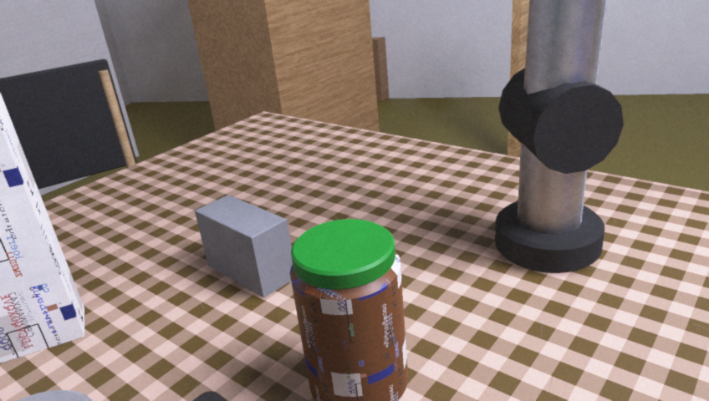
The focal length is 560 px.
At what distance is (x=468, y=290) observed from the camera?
57.2 cm

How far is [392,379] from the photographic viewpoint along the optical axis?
43.0 cm

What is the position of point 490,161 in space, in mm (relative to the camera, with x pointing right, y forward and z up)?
(207, 850, 59)

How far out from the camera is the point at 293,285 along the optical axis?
40.3 cm

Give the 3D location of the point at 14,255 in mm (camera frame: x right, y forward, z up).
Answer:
(-307, 505, -49)

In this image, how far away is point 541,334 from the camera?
0.505 meters

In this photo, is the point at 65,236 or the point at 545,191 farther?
the point at 65,236

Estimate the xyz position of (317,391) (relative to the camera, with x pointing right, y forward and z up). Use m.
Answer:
(-0.029, 0.440, -0.150)

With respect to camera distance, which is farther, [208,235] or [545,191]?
[208,235]

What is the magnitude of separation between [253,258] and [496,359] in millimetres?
255

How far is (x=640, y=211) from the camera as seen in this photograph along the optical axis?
678 millimetres

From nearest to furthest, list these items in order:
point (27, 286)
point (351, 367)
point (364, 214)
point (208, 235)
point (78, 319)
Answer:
point (351, 367), point (27, 286), point (78, 319), point (208, 235), point (364, 214)

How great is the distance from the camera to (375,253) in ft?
1.288

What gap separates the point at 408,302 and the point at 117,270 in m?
0.356

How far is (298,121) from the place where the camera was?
110.5 centimetres

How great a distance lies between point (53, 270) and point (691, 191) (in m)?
0.739

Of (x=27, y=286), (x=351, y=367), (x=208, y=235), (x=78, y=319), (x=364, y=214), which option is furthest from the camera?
(x=364, y=214)

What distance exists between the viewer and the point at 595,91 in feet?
1.652

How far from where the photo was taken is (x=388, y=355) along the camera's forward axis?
0.417m

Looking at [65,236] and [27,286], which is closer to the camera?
[27,286]

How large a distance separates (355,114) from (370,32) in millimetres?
417

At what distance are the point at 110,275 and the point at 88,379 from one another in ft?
0.584

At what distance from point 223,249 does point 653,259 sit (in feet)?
1.508
